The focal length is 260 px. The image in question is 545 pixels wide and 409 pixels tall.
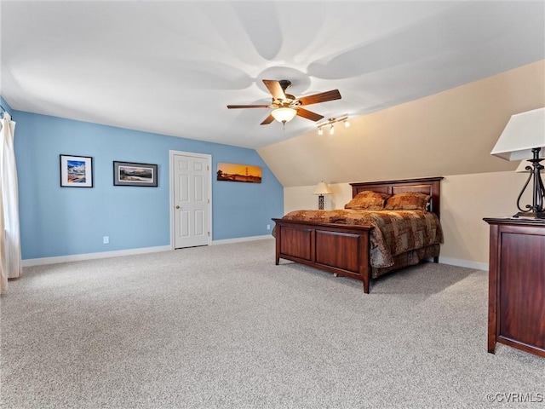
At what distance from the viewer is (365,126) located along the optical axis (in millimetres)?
4152

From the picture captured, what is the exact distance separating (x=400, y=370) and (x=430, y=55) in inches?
100

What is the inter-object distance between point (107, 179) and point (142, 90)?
224cm

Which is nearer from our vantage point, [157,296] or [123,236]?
[157,296]

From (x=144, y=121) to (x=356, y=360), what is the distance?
449 centimetres

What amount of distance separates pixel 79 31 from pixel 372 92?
293 centimetres

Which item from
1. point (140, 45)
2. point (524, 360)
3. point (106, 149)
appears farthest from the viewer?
point (106, 149)

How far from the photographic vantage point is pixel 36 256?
4016 millimetres

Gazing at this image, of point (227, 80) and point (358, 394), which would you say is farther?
point (227, 80)

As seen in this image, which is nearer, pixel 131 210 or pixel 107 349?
pixel 107 349

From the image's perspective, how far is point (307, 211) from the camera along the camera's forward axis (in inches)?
147

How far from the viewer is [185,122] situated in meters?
4.35

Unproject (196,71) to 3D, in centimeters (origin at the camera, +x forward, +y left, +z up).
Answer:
(261, 78, 136)

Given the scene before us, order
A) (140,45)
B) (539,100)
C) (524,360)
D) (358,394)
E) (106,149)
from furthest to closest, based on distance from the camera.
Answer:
(106,149) > (539,100) > (140,45) > (524,360) > (358,394)

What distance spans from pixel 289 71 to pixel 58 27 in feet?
6.32

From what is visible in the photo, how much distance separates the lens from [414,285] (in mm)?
3047

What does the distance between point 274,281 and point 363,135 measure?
9.37 feet

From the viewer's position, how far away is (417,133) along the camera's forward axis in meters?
3.81

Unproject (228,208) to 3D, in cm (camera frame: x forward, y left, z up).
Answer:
(614, 105, -9)

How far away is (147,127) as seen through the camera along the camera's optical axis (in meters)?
4.68

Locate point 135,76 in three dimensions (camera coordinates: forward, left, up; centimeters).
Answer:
(273, 146, 136)

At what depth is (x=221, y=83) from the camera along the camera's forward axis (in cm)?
287

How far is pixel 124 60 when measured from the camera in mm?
2426
